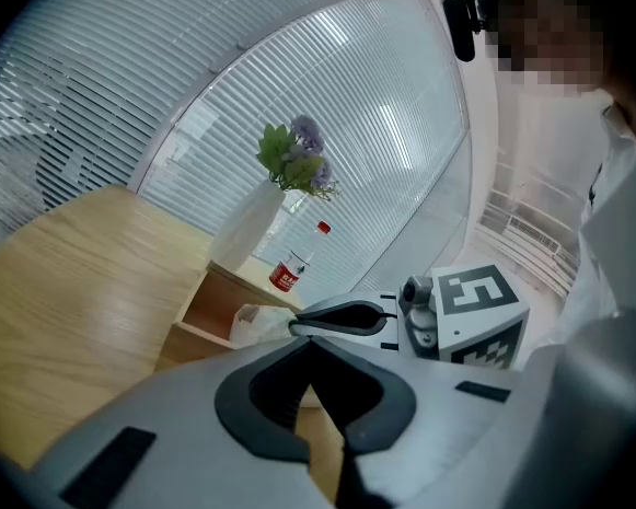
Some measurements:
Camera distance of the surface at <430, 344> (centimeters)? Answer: 9.4 centimeters
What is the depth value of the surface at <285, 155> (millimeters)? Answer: 218 millimeters
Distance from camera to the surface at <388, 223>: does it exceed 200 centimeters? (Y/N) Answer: N
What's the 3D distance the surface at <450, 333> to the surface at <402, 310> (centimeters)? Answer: 5.9 centimeters
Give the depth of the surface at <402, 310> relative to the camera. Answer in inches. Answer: 5.6 inches
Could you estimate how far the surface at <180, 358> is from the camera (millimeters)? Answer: 91 millimeters
